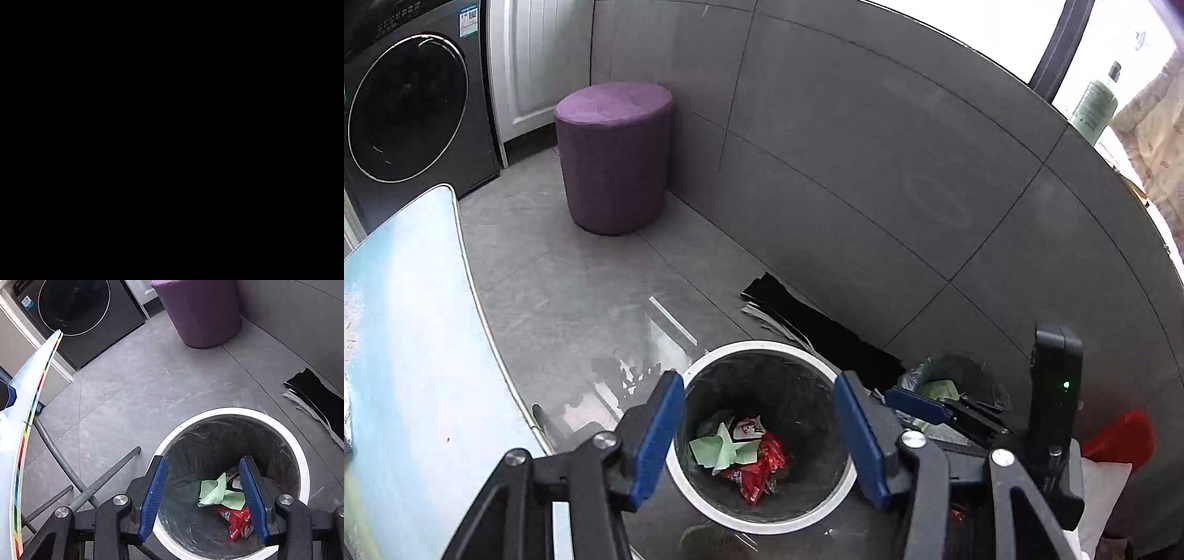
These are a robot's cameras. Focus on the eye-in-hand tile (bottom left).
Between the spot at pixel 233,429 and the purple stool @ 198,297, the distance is 21.8 inches.
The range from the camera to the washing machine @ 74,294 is 38.0 inches.
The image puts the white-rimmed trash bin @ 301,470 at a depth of 8.9 inches.
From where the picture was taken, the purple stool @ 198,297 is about 25.5 inches away.
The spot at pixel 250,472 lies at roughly 3.9 inches from the camera.
